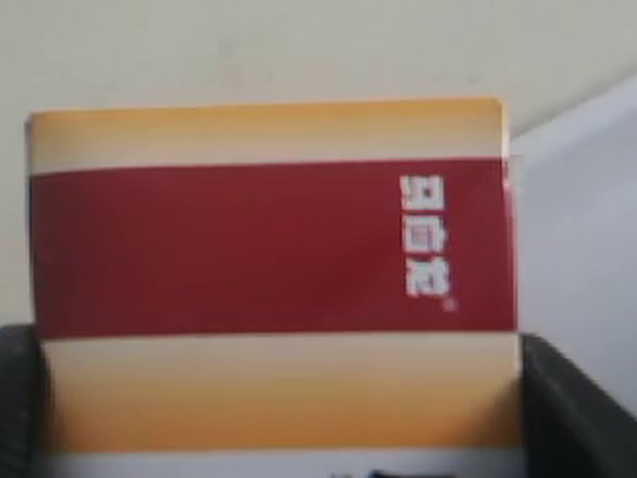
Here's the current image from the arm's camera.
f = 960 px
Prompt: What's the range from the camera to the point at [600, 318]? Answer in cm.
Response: 20.0

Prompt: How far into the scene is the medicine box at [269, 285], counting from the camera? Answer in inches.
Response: 4.4

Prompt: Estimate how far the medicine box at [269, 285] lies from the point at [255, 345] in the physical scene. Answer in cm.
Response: 0.7

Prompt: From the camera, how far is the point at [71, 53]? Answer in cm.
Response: 21.1

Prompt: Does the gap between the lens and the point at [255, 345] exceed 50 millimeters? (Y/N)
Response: Y.

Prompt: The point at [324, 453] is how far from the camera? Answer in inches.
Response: 4.3

